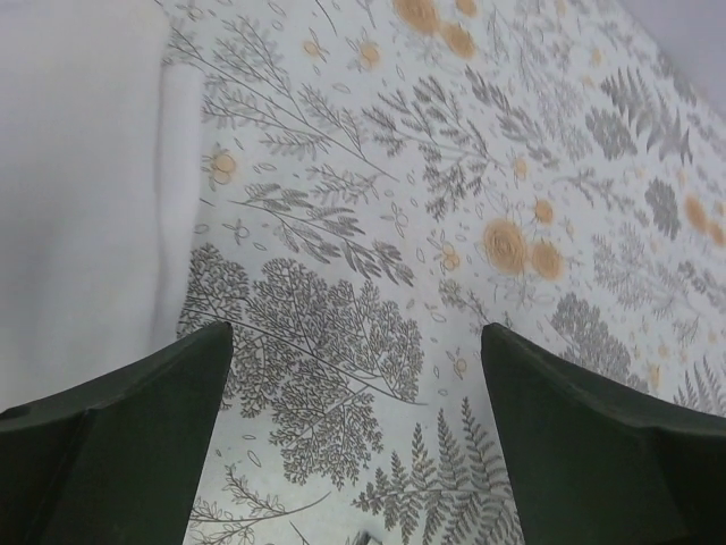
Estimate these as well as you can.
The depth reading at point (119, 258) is 6.7 inches.
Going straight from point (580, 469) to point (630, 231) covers 14.4 inches.
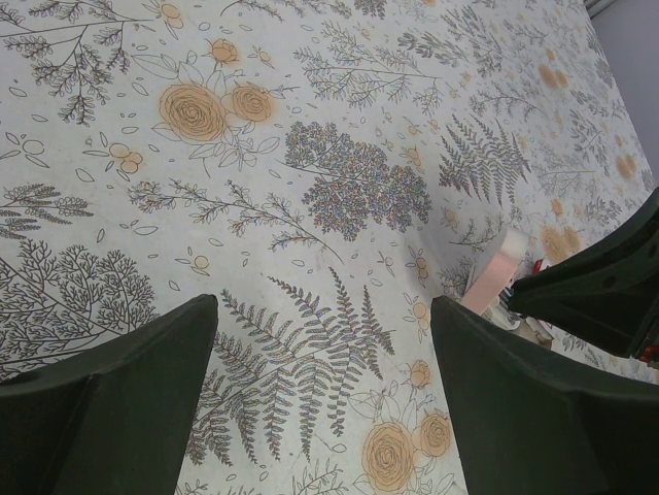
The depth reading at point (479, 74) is 17.1 inches.
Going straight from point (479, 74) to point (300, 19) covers 8.8 inches.
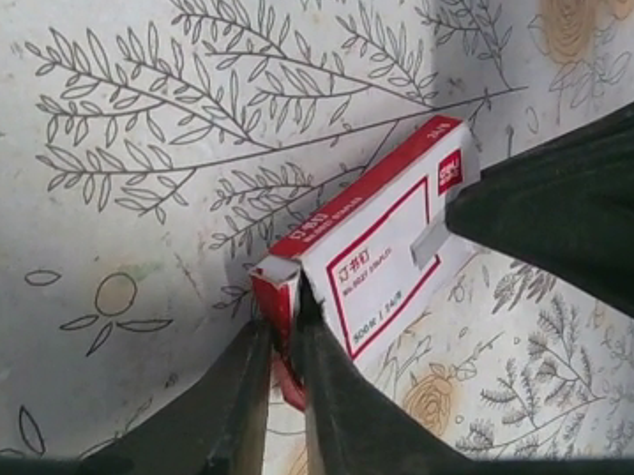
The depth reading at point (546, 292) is 9.8 inches.
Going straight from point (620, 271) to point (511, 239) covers 1.1 inches.
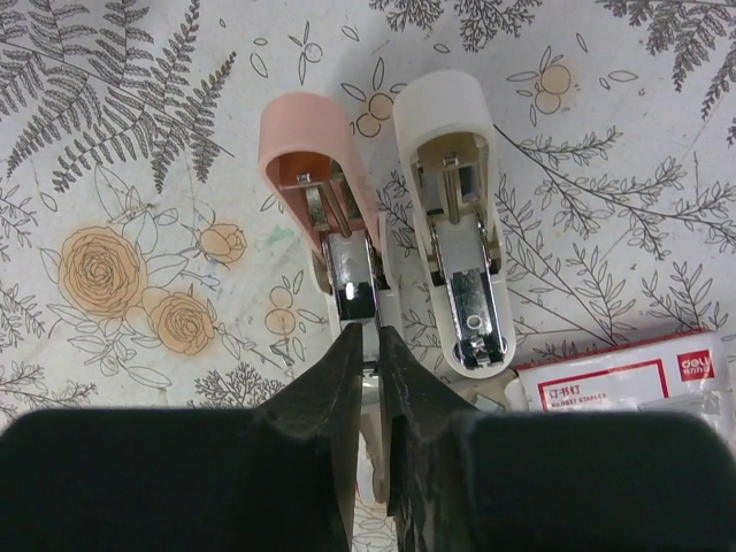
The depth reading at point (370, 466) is 7.4 inches.
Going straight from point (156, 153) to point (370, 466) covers 6.0 inches.
